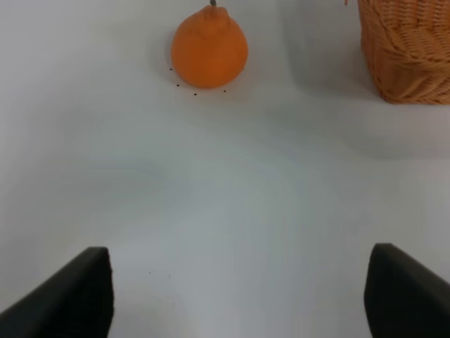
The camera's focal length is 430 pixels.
- the basket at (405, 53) lateral displacement from the fingertips: 16.1 centimeters to the right
- L/R of the orange w.r.t. gripper: left
- viewer distance to the basket: 39.7 centimeters
